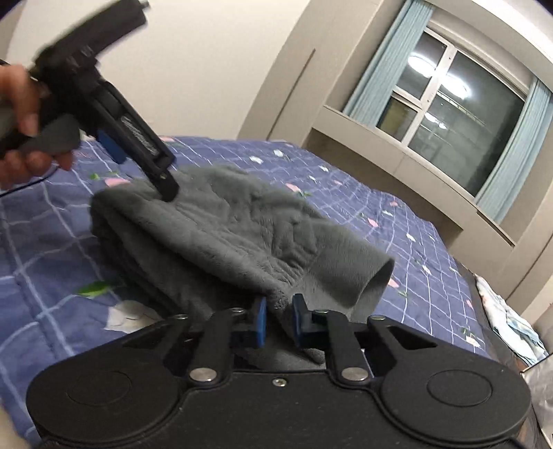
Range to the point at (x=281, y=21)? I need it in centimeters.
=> Approx. 146.3 centimeters
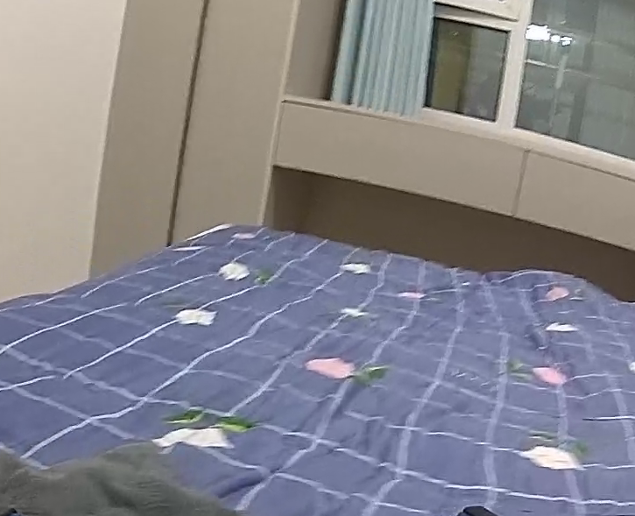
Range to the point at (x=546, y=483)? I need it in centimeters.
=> Approx. 44.9 centimeters
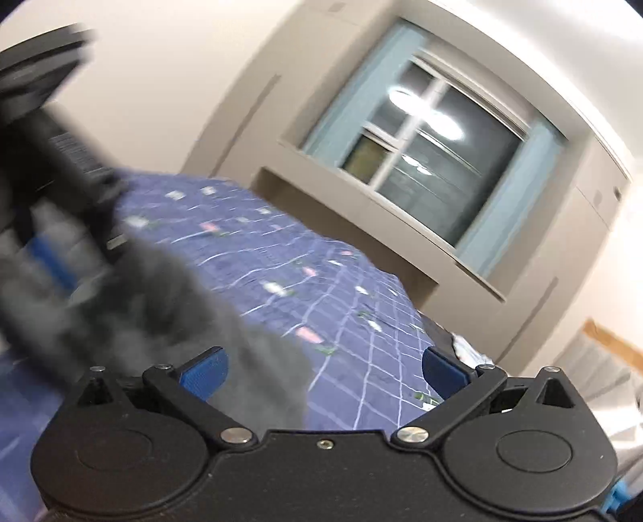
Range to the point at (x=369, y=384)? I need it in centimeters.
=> Approx. 42.9 centimeters
